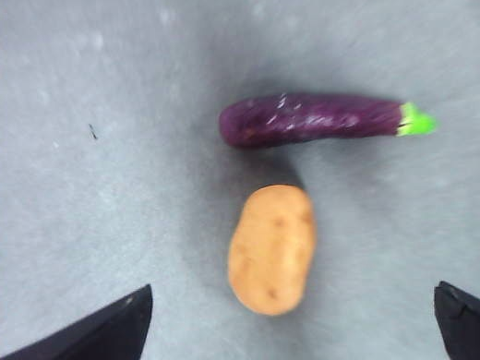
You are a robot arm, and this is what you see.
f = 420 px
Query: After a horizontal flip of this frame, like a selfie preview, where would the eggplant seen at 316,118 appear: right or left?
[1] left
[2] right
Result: [1] left
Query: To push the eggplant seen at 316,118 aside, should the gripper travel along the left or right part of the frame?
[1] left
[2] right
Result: [2] right
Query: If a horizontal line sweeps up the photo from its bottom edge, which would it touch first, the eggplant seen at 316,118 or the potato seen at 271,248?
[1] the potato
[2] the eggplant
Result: [1] the potato
